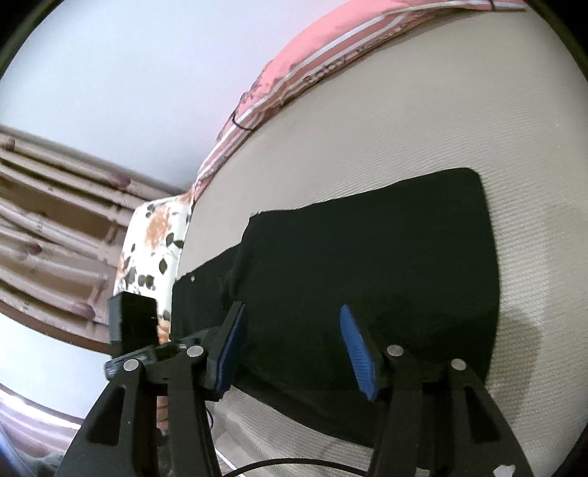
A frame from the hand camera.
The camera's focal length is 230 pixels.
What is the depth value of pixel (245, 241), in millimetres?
300 mm
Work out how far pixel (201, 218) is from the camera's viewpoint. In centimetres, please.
60.1 cm
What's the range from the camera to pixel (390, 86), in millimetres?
204 mm
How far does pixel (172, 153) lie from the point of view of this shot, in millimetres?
840 mm
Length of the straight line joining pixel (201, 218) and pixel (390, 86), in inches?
21.9 in
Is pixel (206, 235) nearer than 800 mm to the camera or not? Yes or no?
yes
